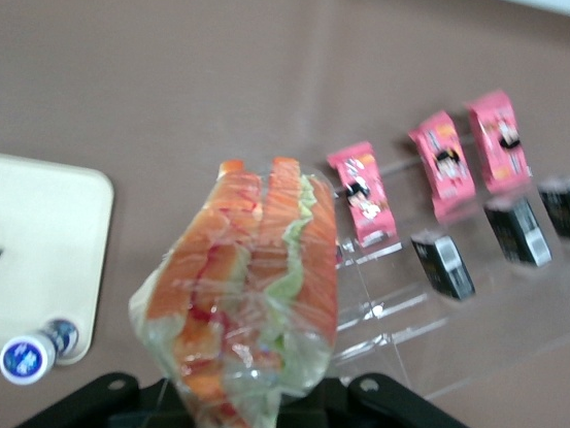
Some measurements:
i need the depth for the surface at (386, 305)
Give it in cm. 57 cm
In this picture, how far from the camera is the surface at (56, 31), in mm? 539 mm
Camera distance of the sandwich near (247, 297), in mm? 96 mm
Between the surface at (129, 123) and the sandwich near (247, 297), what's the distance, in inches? 20 in
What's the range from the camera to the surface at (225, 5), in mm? 547 mm
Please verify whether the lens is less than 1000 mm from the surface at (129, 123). yes
